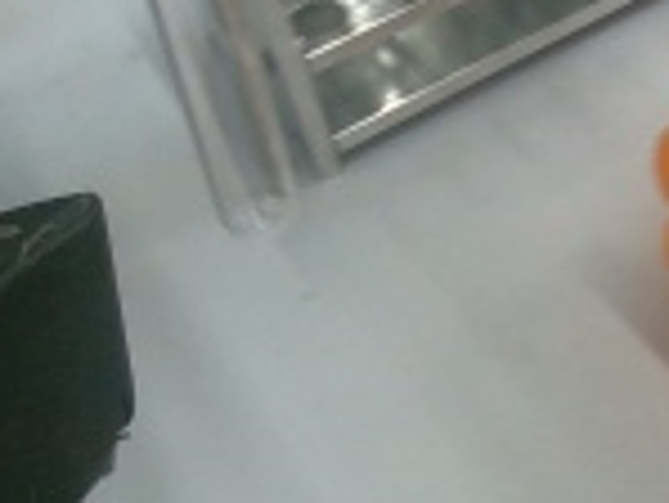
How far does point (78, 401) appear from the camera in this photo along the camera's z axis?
3.31 inches

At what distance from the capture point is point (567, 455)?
219mm

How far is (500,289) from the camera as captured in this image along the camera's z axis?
25.8 cm

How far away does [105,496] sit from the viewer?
0.247 metres

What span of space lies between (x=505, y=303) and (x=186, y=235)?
0.335ft

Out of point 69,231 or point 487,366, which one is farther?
point 487,366

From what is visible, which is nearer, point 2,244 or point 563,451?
point 2,244

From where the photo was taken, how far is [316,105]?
288 mm

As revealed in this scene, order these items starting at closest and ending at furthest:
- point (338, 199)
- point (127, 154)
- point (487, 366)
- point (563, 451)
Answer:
point (563, 451) < point (487, 366) < point (338, 199) < point (127, 154)

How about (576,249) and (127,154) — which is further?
(127,154)

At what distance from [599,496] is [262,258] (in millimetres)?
122

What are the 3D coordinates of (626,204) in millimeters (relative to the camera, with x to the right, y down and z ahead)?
(83, -13, 267)

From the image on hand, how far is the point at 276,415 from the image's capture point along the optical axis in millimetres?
250

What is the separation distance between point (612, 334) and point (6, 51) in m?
0.269

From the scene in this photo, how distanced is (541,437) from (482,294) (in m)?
0.048

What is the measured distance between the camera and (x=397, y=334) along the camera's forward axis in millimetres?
257

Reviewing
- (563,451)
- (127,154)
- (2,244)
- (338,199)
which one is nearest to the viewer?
(2,244)

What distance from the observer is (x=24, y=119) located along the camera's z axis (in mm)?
366

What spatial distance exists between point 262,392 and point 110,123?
136 mm

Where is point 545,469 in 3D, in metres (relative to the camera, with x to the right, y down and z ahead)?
(0.048, 0.050, 0.219)

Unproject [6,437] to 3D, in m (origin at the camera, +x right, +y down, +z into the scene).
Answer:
(-0.023, 0.013, 0.076)

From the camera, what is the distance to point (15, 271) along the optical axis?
78 mm

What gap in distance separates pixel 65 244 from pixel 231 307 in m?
0.198
